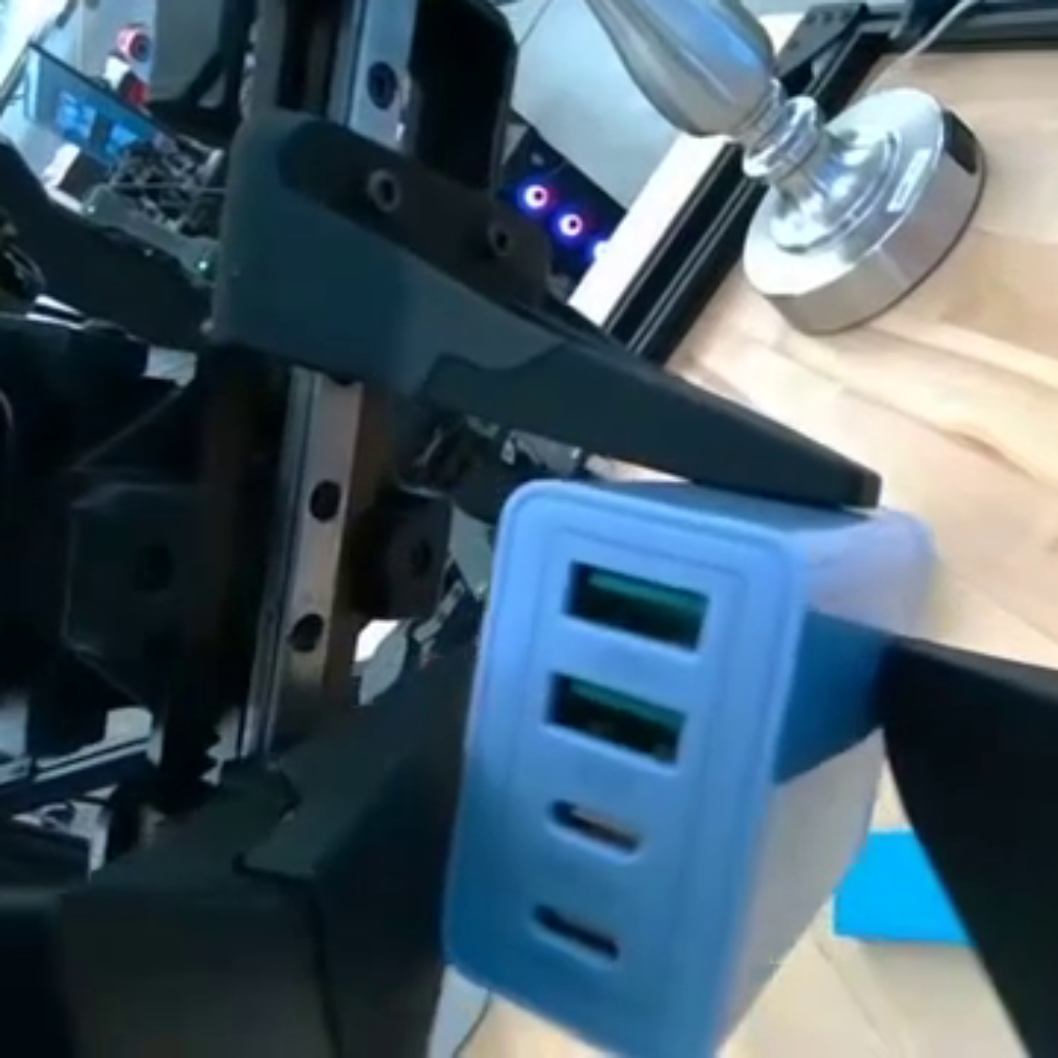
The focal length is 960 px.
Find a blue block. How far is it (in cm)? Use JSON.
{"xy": [891, 906], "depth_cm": 31.4}
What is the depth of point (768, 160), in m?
0.466
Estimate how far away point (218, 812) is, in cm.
6.6
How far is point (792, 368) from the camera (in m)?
0.512
